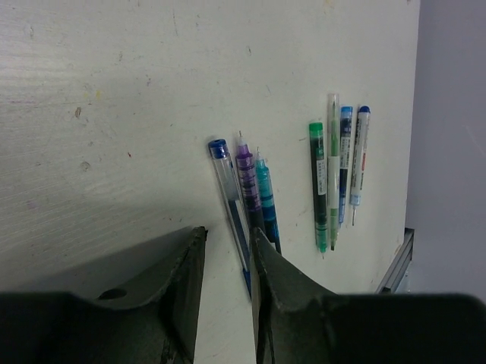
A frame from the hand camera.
1. If the end effector travels 1 cm straight along where it's pointed, does it stop short of the blue cap at pixel x=218, y=147? Return a boolean.
true
2. The purple pen at pixel x=245, y=162 — depth, in cm?
16.5 cm
3. Measure how far the blue pen at pixel x=346, y=110 is from the gripper's fingertips. Answer in cm.
18.3 cm
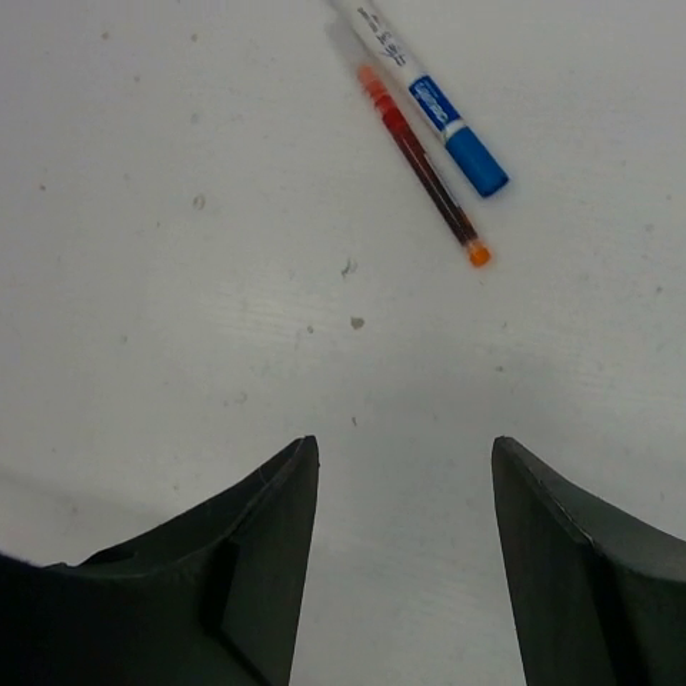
4. If the end effector travels 26 cm straight along where it's pointed, does it stop short of the blue cap at pixel x=472, y=156? Return a boolean.
false
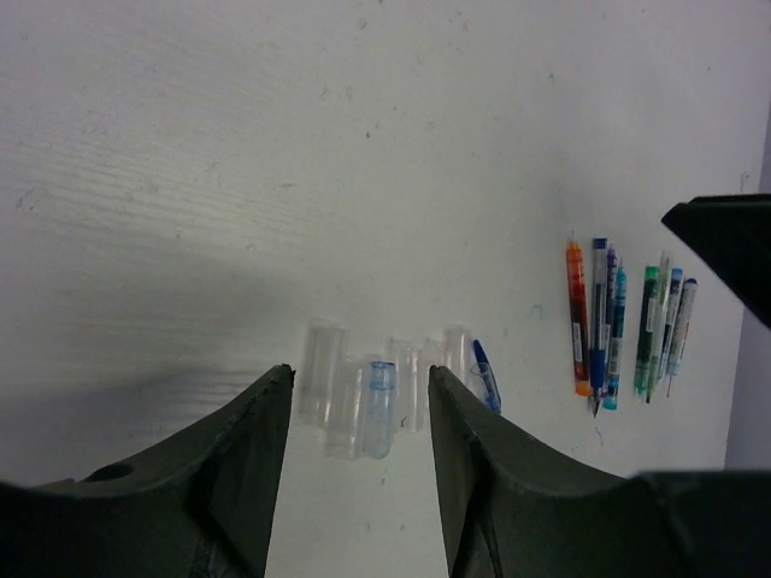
5. If the end effector travels 29 cm straight along where it's pointed, does it stop short of the blue pen at pixel x=600, y=243? Return a boolean.
false
